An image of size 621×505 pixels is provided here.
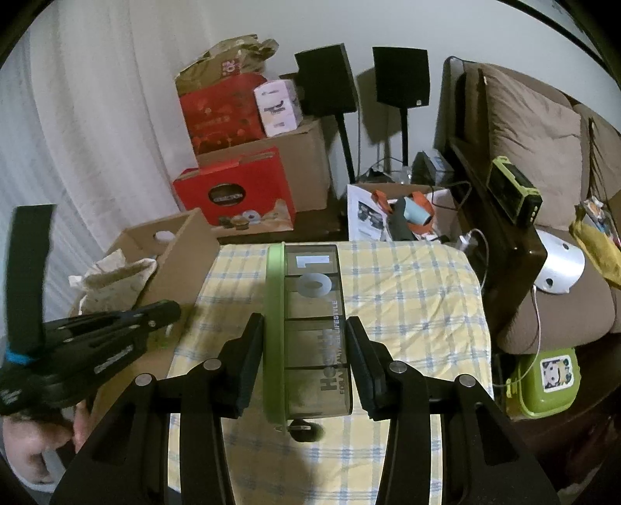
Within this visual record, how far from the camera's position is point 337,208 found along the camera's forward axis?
0.756m

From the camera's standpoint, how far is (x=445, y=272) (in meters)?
0.290

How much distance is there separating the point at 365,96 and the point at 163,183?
81.2cm

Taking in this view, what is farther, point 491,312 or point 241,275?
point 491,312

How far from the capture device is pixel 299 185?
700mm

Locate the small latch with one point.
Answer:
(303, 430)

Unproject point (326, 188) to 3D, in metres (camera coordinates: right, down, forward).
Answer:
(0.071, -0.224, 0.753)

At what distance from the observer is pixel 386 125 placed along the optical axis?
85.6cm

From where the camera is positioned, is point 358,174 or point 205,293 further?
point 358,174

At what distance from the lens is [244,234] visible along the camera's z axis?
0.736m

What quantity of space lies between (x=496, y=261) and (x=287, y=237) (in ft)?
1.833

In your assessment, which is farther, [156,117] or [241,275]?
[156,117]

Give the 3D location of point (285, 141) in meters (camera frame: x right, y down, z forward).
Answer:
(-0.052, -0.316, 0.600)

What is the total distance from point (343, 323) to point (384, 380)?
4.6 centimetres

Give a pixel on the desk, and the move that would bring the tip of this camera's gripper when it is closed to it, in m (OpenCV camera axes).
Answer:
(408, 295), offset (0.131, 0.012, 0.154)

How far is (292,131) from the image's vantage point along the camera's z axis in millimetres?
610

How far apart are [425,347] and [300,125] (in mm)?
655

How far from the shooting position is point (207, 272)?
37.9 centimetres

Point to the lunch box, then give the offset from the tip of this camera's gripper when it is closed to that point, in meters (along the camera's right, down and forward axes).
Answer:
(311,330), offset (0.002, -0.001, -0.016)

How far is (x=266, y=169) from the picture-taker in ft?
1.889
